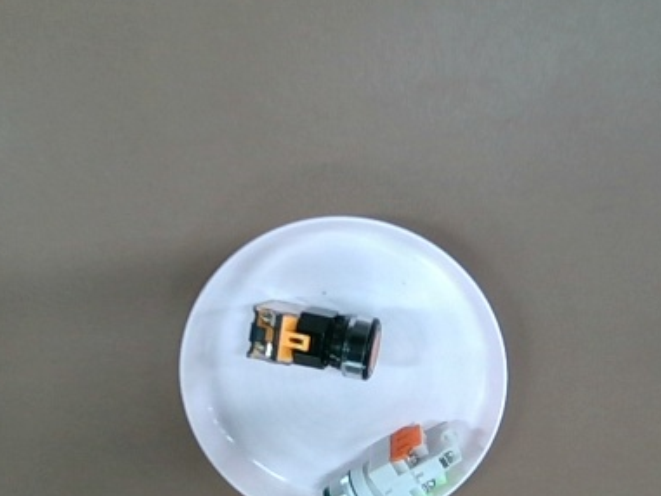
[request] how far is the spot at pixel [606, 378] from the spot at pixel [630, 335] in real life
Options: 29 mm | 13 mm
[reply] 29 mm
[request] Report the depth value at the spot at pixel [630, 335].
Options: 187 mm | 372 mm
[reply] 372 mm
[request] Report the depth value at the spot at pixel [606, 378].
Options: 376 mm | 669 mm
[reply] 376 mm
